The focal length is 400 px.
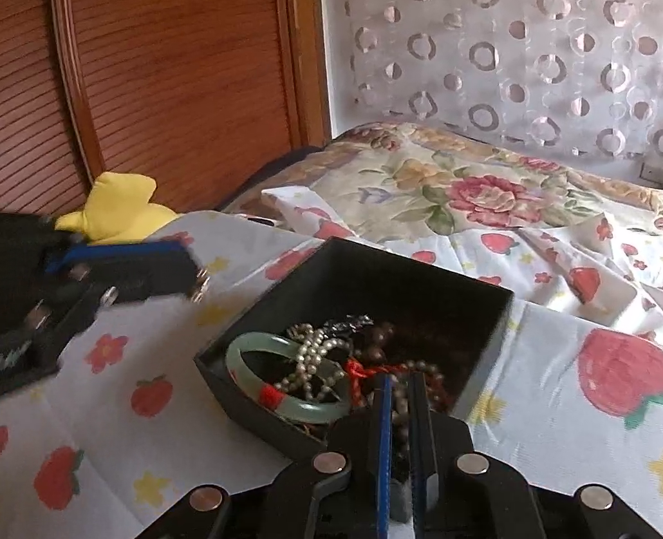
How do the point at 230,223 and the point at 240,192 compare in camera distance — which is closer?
the point at 230,223

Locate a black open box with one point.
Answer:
(469, 362)

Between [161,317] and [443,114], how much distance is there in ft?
6.363

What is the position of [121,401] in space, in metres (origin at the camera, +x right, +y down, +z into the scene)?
(-0.158, 0.092, 0.251)

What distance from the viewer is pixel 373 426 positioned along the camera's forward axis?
92 mm

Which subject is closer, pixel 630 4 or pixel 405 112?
pixel 630 4

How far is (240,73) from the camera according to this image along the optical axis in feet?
3.373

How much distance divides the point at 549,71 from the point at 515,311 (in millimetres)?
1753

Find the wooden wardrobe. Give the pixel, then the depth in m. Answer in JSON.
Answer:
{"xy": [144, 46], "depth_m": 0.751}

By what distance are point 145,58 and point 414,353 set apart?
913mm

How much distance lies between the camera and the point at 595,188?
0.943 m

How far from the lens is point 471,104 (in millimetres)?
1793

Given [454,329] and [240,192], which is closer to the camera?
[454,329]

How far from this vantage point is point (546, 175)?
3.407ft

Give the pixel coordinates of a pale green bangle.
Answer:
(275, 396)

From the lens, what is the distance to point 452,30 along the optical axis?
1620 mm

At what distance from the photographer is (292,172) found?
1108 millimetres

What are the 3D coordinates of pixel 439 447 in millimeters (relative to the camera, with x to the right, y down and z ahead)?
(24, 42, 84)

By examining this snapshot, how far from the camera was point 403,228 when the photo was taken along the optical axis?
87.9 cm

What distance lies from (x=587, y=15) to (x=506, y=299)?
1820 millimetres
